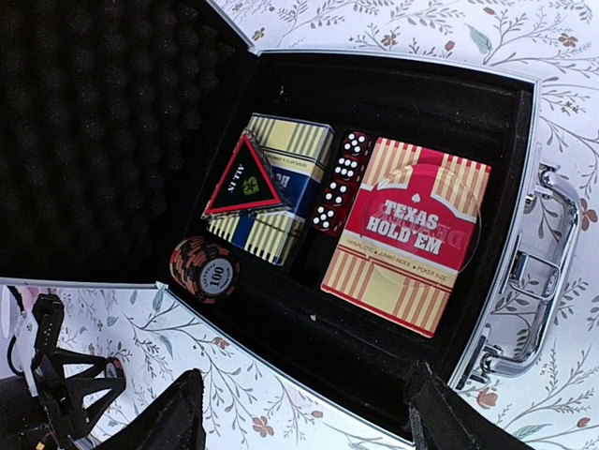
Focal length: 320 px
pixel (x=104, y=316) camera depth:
32.4 centimetres.
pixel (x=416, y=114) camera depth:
18.5 centimetres.
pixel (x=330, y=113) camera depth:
21.7 centimetres.
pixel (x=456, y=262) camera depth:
13.6 centimetres.
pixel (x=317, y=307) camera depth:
19.3 centimetres.
